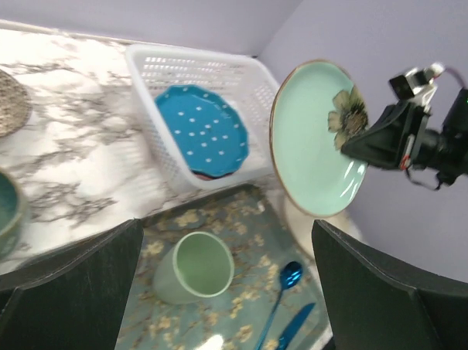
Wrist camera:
Query: To narrow the gripper's gap from the speckled bowl located at (8, 200), is a move to the left or to the right needed?
Result: Left
Query: To get the plate located at (319, 111) onto the speckled bowl located at (8, 200), is the required image direction down or up?
Result: Down
Query: relative to the speckled bowl located at (8, 200), is the green cup located at (195, 272) left or right in the picture?
Result: Right
Query: The gripper won't move. Which way, right or left in this image, does the plate located at (319, 111) have to travel to get in line with it?
Result: Left
Query: Which direction in the image, down or up, should the speckled bowl located at (8, 200) be moved toward the green cup located at (195, 272)?
Result: Down
Query: If we drive the gripper forward 30 centimetres, do the fingertips go past the point where they'd be even with the speckled bowl located at (8, 200)? Answer yes or no.
Result: Yes
